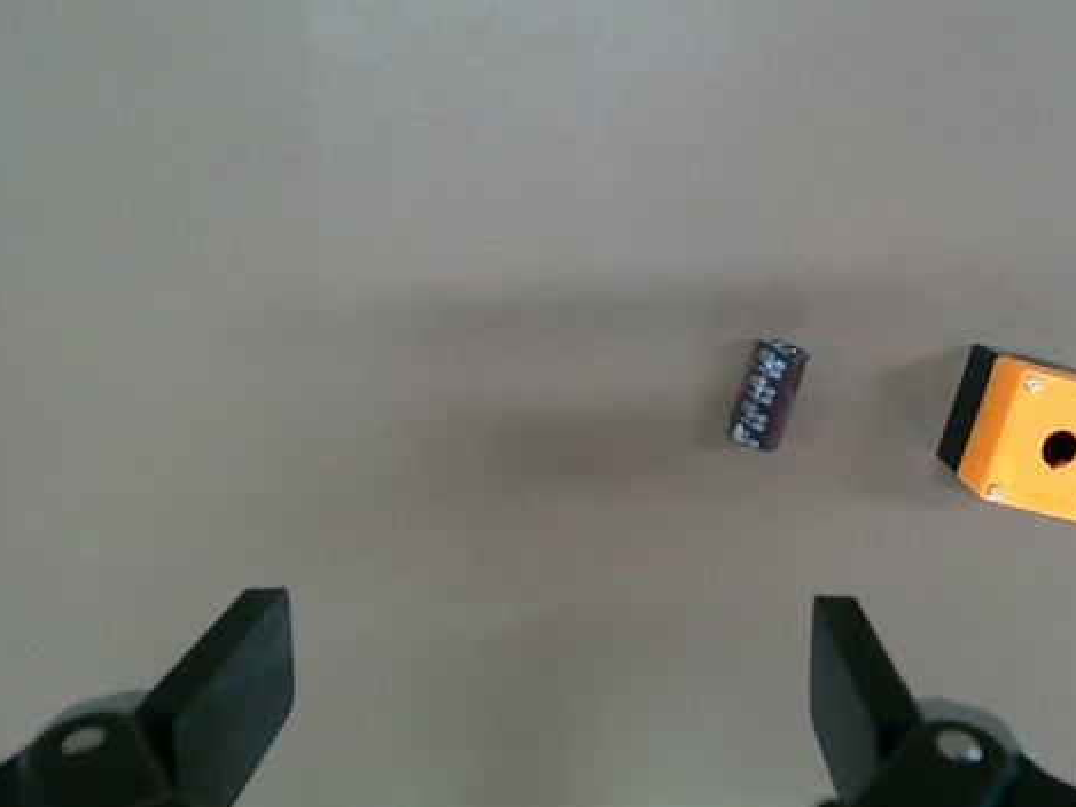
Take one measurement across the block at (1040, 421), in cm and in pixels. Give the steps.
Physical size ~ 8.3 cm
Edge pixels: (1013, 504), (1060, 365)
Apparent size = sqrt((1060 - 1013)**2 + (504 - 365)**2) = 147 px
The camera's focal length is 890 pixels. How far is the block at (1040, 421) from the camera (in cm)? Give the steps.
Distance from the camera = focal length * physical size / apparent size = 890 * 8.3 / 147 = 50.3 cm
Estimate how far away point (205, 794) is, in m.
0.120
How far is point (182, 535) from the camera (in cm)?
54.5
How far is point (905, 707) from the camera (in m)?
0.116
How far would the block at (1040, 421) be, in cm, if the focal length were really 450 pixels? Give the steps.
Distance from the camera = focal length * physical size / apparent size = 450 * 8.3 / 147 = 25.4 cm
